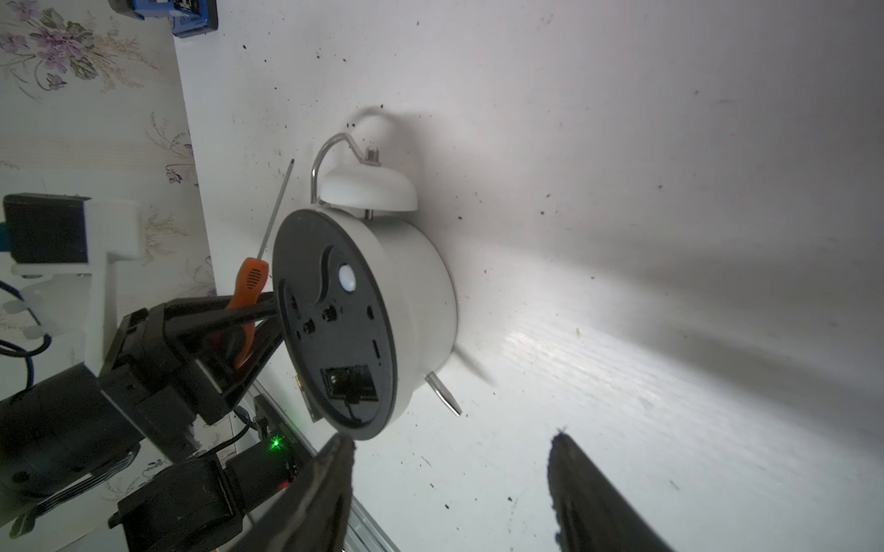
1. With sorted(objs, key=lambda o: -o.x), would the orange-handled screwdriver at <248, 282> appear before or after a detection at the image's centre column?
After.
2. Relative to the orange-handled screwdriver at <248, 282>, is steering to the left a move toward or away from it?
Toward.
